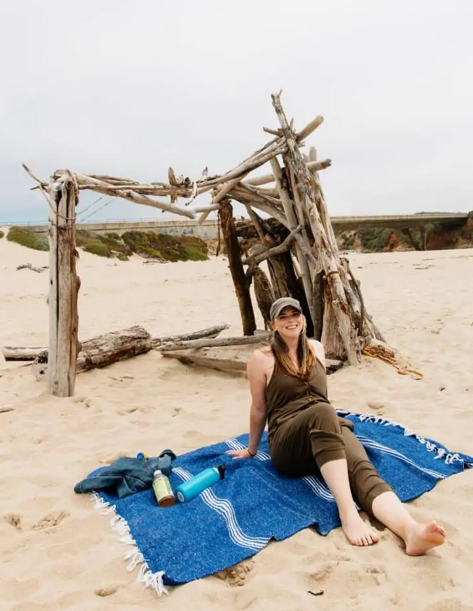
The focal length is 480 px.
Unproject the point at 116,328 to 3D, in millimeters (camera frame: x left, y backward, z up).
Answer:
(2475, -9994, -464)

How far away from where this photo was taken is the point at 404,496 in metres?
2.90

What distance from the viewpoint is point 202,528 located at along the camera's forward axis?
105 inches

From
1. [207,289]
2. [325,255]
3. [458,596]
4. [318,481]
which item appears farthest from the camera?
[207,289]

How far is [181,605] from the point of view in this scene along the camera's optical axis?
216 centimetres

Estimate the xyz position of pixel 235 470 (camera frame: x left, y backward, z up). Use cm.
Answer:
(1, -328, -112)

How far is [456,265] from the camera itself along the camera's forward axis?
1692 cm

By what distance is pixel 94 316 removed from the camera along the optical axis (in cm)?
1165

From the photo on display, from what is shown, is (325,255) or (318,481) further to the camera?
(325,255)

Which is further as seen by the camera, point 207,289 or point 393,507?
point 207,289

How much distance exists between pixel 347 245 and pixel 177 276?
70.8ft

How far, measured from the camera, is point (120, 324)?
1036cm

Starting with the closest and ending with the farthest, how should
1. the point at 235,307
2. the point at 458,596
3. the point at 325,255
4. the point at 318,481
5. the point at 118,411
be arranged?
the point at 458,596
the point at 318,481
the point at 118,411
the point at 325,255
the point at 235,307

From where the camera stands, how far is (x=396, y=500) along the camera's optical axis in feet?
8.66

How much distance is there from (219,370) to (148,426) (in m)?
1.95

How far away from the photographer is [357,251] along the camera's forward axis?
119 feet

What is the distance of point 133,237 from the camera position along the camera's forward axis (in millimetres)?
33609

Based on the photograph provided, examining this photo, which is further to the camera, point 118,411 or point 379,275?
point 379,275

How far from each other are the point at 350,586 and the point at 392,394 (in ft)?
9.31

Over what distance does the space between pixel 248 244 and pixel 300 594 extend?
5.92m

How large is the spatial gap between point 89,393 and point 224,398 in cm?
154

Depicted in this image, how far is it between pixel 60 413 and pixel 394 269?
15621 millimetres

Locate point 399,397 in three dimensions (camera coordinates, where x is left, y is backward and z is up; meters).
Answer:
(-1.60, -4.72, -0.90)
